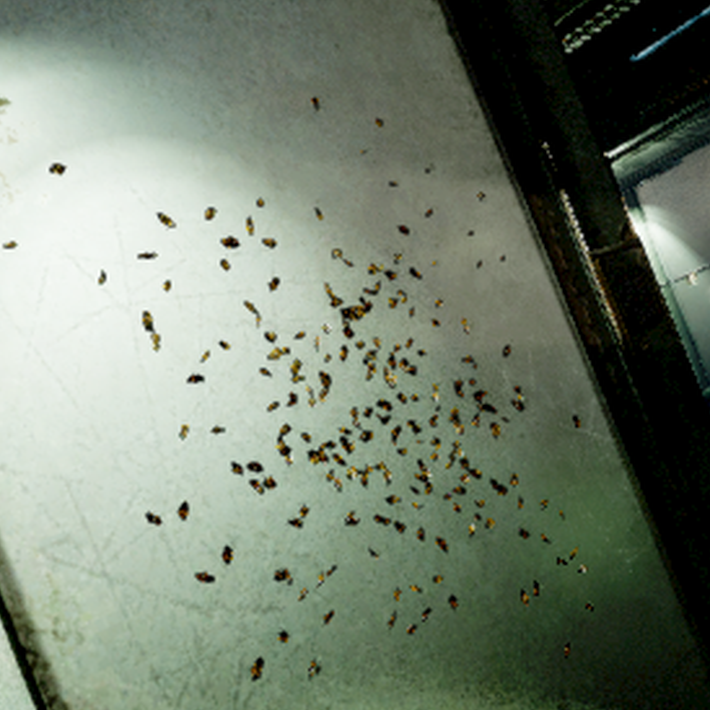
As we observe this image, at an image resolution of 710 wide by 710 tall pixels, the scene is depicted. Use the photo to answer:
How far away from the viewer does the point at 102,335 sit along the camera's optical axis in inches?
56.9

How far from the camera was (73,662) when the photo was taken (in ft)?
4.11

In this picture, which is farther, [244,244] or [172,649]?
[244,244]

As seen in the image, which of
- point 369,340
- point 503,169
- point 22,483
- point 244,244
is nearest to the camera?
point 22,483

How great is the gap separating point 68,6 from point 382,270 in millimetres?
807

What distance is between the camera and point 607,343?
2329 millimetres

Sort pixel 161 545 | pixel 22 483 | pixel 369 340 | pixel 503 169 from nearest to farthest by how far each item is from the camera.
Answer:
pixel 22 483 < pixel 161 545 < pixel 369 340 < pixel 503 169

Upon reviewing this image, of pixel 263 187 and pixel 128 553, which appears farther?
pixel 263 187

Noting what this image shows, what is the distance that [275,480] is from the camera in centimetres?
156

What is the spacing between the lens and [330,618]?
1.41 metres

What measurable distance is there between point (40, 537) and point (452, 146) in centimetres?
142

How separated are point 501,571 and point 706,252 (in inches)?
488

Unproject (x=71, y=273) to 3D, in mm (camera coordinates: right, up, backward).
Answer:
(-489, 138, -1446)

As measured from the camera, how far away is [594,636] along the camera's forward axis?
1952 millimetres

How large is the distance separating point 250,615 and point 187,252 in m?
0.69

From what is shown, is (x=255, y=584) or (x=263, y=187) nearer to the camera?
(x=255, y=584)

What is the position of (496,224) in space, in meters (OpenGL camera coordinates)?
(0.37, 0.34, -2.19)

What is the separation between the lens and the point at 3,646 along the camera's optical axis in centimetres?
118

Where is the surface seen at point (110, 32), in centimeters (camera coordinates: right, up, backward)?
(-47, 62, -165)

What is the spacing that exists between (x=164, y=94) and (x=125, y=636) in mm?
1031

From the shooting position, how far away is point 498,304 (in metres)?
2.10

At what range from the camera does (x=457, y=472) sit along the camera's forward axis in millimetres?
1844

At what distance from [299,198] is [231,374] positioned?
17.9 inches
